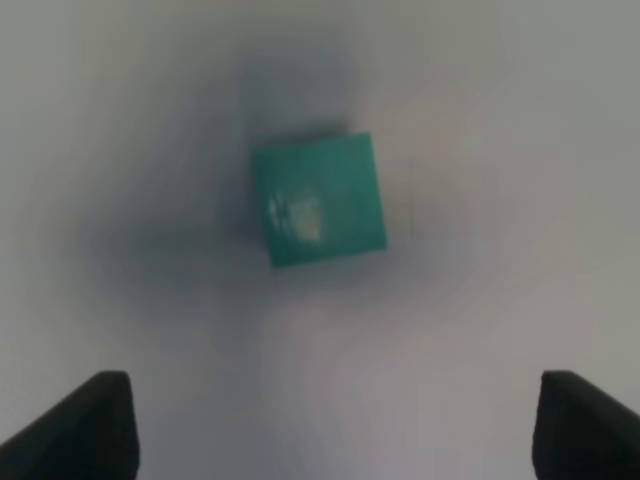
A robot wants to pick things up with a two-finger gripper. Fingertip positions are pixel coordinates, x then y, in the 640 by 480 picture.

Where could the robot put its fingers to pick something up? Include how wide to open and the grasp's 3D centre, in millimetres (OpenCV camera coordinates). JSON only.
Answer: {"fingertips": [[228, 218], [392, 187]], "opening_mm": 64, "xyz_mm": [-5, -16, 229]}

